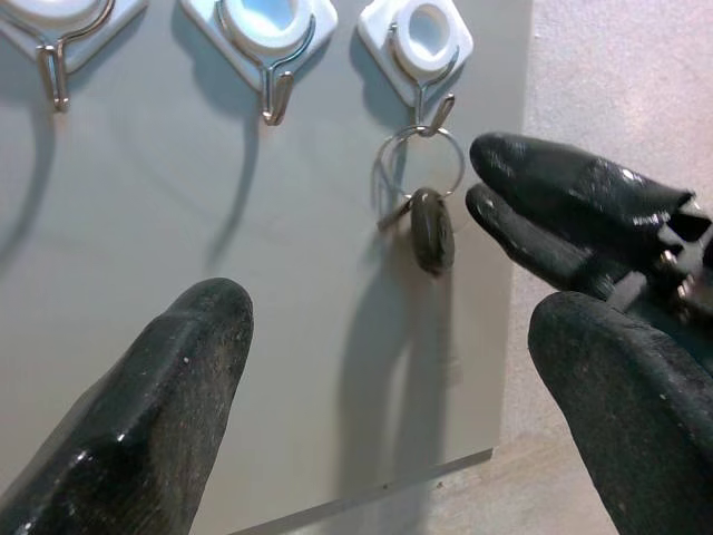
Question: camera to the spot at pixel column 206, row 74 distance pls
Use centimeters.
Answer: 14.5

Question: Depth estimate for the spot at pixel column 223, row 370, please. Use centimeters.
Answer: 8.3

Question: i need the depth for the spot at pixel column 216, row 409
Use centimeters.
Answer: 8.1

Question: What is the distance between the camera and the spot at pixel column 579, row 227? Use centimeters.
Answer: 14.9

Question: How far is the spot at pixel column 671, row 62 from the spot at pixel column 320, row 338? Use centimeters.
Answer: 26.9

Question: Need depth of the spot at pixel column 671, row 62 from the camera. Use centimeters.
Answer: 27.0

Question: the spot at pixel column 320, row 338 further than 10 centimetres from cam
Answer yes or no.
Answer: yes

